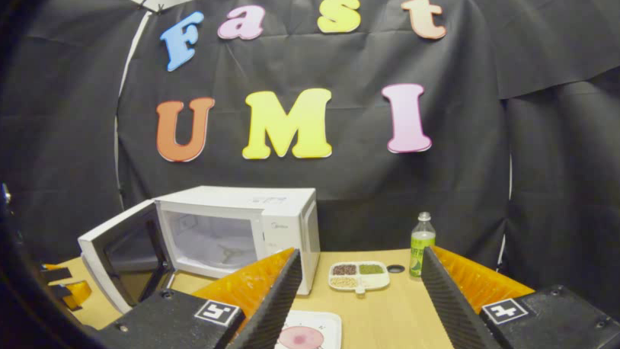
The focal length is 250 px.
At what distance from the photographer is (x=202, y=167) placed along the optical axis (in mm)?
972

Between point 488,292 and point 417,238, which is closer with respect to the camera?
point 488,292

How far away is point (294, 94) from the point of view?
94.3 cm

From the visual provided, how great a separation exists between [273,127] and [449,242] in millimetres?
919

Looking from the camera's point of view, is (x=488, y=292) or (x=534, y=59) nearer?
(x=488, y=292)

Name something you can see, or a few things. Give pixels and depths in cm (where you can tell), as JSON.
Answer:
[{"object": "white microwave oven", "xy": [240, 230]}, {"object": "white square plate", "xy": [311, 334], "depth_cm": 39.4}, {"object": "green bottle", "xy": [423, 244]}]

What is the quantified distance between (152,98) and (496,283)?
1.263m

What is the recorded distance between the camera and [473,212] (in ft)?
2.812

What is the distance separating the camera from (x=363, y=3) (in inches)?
34.34

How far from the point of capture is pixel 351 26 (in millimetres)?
890

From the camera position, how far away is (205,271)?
592mm

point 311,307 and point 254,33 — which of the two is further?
point 254,33

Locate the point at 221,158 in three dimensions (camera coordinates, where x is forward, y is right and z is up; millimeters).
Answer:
(972, -372, 67)

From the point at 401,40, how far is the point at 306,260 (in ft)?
3.326

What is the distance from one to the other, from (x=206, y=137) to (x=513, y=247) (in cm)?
141.6

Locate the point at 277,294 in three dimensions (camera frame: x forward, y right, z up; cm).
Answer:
(10.5, -1.8, -6.5)

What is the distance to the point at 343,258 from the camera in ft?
2.638

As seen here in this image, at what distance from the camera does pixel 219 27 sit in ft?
2.925
